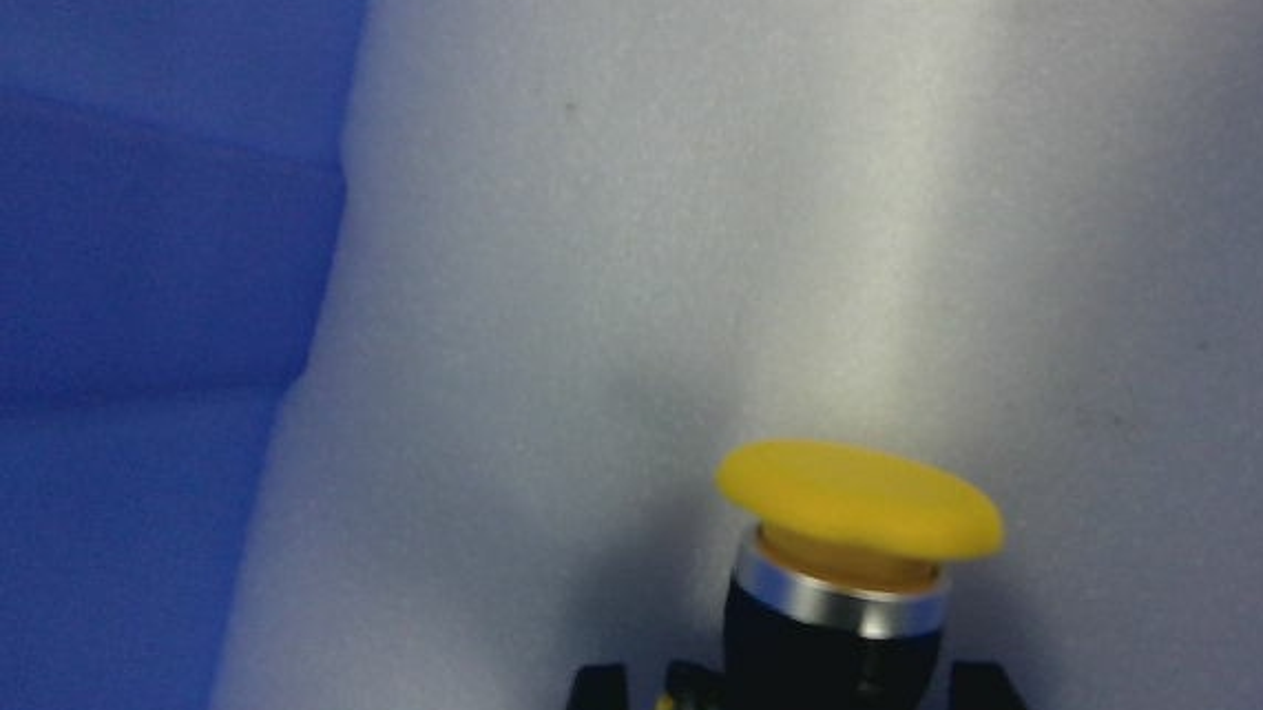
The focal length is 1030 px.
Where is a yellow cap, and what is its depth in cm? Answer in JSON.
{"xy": [857, 518], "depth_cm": 13.9}
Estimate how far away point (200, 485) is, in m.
0.146
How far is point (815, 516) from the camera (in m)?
0.139
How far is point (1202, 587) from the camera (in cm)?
15.9
